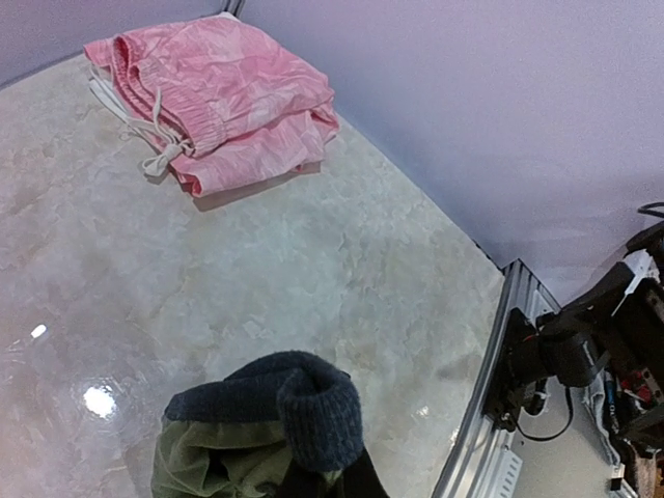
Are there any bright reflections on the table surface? Yes, the glossy surface shows bright spots of reflected light, mainly at the lower left.
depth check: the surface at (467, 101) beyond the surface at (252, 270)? yes
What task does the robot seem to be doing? It seems to be handling or folding clothes, with a green and dark blue piece of fabric at the gripper.
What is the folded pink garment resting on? It is resting on a glossy, pale marble-patterned surface.
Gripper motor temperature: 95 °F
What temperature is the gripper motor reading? The gripper motor is reading 95 °F.
